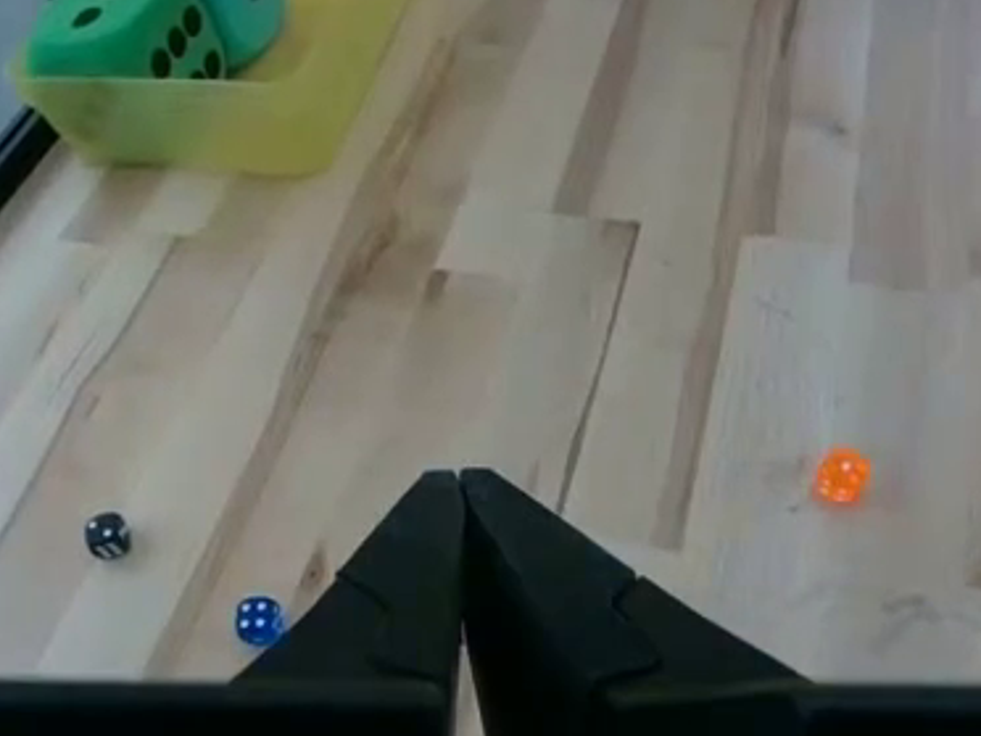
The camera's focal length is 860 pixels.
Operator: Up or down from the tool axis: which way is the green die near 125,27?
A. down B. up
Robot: B
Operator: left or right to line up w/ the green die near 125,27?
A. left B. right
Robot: A
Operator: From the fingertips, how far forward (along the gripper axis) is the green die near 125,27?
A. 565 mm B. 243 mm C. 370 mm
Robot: C
